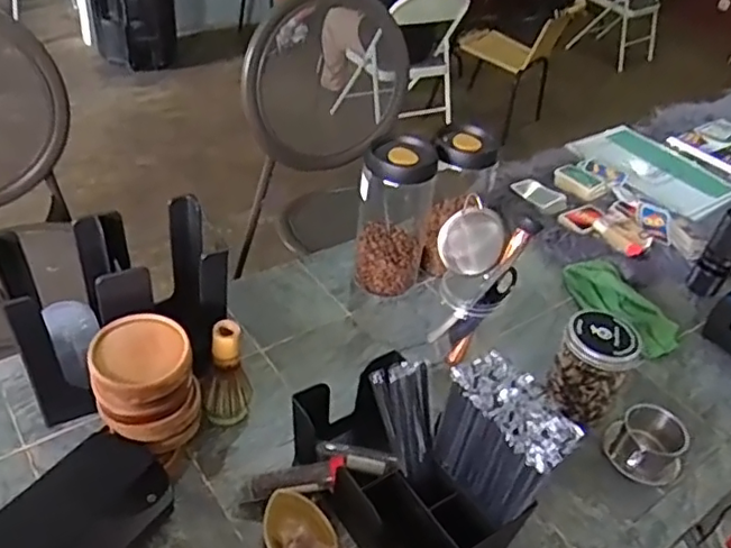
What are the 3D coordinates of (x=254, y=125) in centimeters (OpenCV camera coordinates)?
(-25.3, -33.9, 147.6)

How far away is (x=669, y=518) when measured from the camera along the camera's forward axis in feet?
2.52

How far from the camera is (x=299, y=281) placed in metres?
1.01

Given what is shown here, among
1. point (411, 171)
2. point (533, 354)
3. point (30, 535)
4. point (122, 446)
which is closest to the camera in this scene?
point (30, 535)

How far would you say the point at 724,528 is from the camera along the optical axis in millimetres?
1758

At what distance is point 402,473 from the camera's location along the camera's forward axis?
0.65 m

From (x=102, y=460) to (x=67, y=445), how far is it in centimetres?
9.1

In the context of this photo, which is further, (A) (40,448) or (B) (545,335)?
(B) (545,335)

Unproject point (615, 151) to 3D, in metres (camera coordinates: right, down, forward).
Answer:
(0.554, -0.272, 1.432)

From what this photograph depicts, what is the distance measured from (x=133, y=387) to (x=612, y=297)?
0.75m

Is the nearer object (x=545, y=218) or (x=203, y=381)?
(x=203, y=381)

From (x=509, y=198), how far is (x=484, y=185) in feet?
0.81

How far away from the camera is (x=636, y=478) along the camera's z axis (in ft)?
2.62

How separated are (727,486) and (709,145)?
3.243 ft

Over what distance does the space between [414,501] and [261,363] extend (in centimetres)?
32.1

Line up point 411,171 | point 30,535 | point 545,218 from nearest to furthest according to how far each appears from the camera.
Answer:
1. point 30,535
2. point 411,171
3. point 545,218

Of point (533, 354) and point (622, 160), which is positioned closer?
point (533, 354)

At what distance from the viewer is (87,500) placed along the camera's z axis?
2.151ft

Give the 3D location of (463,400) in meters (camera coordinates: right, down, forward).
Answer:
(0.091, 0.117, 0.600)

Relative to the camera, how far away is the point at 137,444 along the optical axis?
0.70m

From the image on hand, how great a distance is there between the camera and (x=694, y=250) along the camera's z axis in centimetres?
118.6

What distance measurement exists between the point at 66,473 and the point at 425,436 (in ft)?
1.23

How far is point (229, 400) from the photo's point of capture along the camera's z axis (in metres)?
0.76
